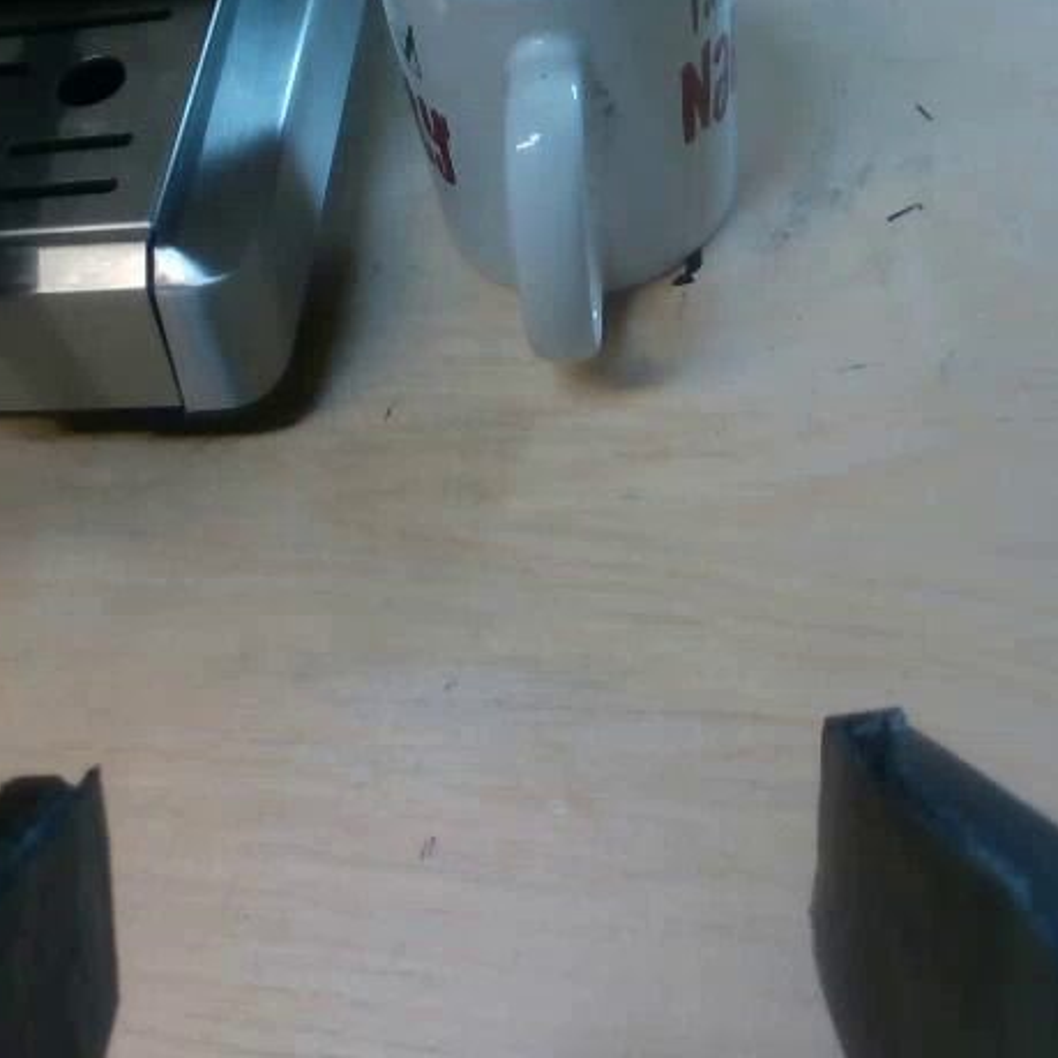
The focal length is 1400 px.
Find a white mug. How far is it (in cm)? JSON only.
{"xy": [572, 77], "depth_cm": 29.5}
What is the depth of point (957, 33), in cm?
39.7
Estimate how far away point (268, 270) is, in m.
0.341
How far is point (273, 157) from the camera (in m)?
0.348
